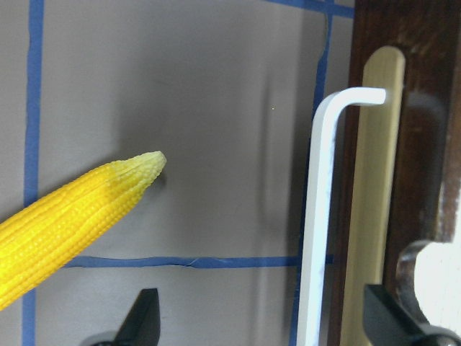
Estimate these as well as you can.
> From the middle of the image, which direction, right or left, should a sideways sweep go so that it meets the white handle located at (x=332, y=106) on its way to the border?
Right
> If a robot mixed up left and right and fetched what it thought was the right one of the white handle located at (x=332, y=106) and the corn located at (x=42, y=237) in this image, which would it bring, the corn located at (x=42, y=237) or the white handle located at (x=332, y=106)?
The corn
